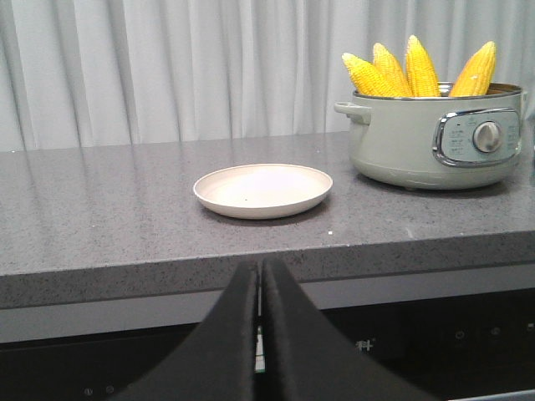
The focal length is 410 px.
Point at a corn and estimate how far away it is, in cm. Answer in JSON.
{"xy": [472, 83], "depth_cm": 61.9}
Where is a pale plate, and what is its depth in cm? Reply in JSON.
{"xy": [252, 191], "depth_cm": 63.7}
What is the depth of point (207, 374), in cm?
6.4
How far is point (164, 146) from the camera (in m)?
1.007
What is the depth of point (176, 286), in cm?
45.3
